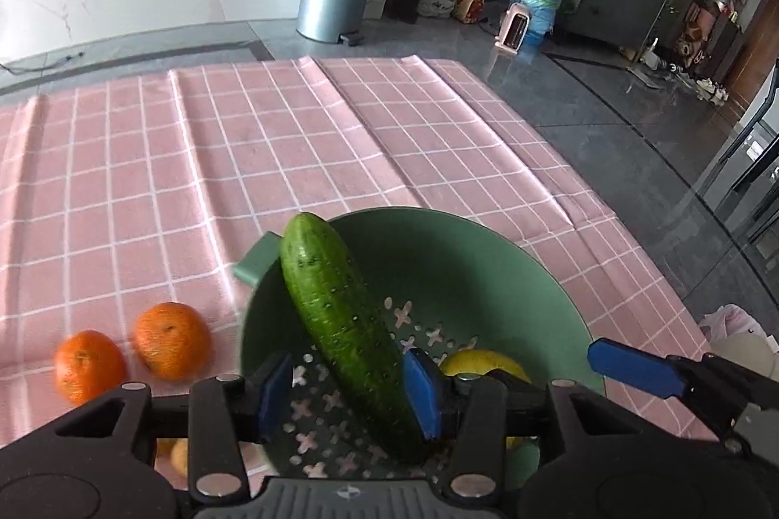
Is the green cucumber more than 5 cm in width? Yes or no? Answer: No.
If the robot picked up the green colander, would it need to carry it left or right to reach the green cucumber? Answer: Left.
